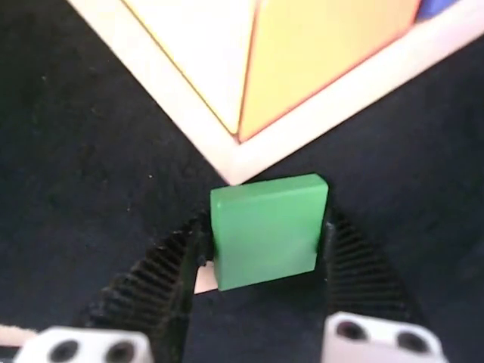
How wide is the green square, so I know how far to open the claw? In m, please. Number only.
0.036
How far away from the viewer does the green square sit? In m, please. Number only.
0.111
